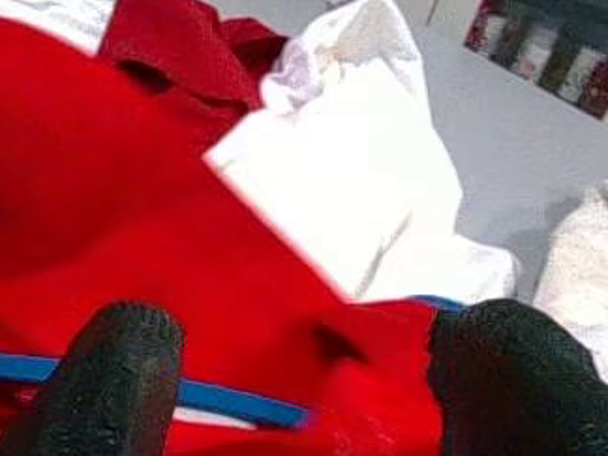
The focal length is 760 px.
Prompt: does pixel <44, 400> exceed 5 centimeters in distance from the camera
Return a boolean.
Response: true

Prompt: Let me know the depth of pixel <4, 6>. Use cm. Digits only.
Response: 59.1

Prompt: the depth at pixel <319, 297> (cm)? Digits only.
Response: 23.9

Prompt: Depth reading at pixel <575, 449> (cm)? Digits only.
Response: 7.0

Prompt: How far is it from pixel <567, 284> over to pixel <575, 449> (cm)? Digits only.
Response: 35.9

